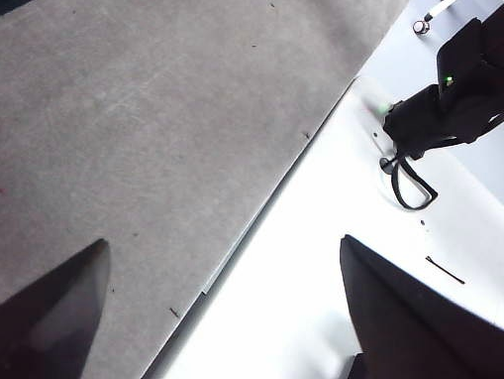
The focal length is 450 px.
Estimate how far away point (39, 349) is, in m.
0.085
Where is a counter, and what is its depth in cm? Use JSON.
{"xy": [151, 122], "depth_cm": 36.7}
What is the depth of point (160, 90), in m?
0.386
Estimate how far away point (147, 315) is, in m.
0.304
